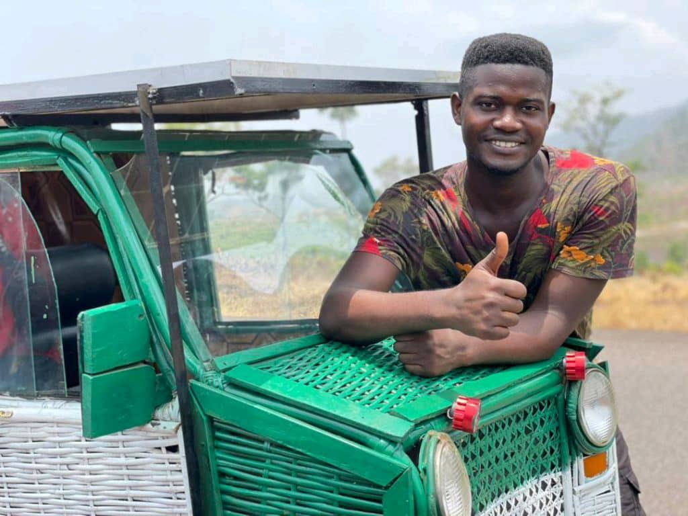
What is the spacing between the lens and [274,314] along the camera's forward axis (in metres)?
3.51

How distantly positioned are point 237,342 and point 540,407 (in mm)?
1408

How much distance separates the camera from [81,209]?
139 inches

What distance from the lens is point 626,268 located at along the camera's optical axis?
250cm

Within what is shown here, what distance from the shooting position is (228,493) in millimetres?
2238

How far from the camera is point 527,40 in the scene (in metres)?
2.54

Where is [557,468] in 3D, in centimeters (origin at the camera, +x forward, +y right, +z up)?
(246, 56, -55)

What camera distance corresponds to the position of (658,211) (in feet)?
128

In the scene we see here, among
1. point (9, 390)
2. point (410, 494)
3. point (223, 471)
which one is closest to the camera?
point (410, 494)

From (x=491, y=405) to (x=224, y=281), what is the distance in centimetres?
149

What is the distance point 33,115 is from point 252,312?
4.06 feet

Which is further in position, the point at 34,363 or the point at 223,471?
the point at 34,363

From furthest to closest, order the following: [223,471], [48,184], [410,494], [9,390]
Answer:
1. [48,184]
2. [9,390]
3. [223,471]
4. [410,494]

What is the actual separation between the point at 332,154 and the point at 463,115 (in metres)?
1.09

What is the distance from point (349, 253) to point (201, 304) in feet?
2.09

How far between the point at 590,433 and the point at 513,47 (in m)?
1.03

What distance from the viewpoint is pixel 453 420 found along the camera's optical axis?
2.02 metres

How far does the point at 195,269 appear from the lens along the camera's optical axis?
3.23 metres

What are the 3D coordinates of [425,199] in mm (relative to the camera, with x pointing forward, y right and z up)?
(2695, 232, 165)

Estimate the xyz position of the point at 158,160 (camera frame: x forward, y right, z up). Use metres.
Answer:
(2.26, -0.44, 0.23)

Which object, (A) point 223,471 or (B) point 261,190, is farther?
(B) point 261,190

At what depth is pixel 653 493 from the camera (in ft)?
15.9

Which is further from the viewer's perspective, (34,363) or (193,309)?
(193,309)
